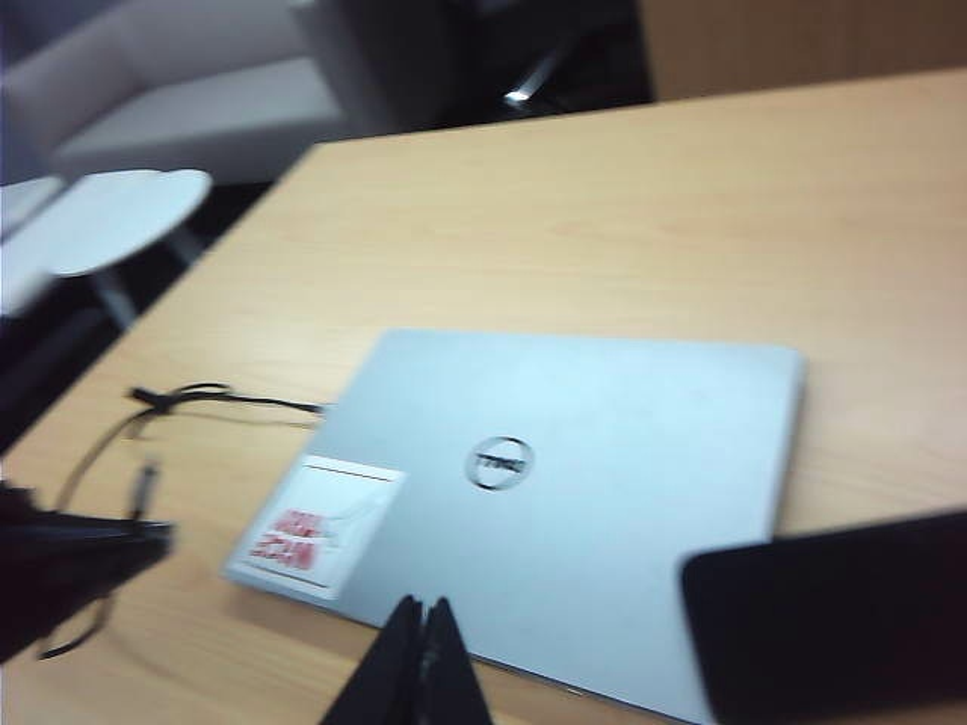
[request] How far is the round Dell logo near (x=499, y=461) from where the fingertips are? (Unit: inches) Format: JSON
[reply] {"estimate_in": 13.4}
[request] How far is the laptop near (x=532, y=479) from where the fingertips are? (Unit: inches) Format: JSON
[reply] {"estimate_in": 12.7}
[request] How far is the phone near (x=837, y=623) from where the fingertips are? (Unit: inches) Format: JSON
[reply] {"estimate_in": 10.7}
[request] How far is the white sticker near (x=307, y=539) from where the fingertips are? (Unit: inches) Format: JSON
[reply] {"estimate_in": 14.6}
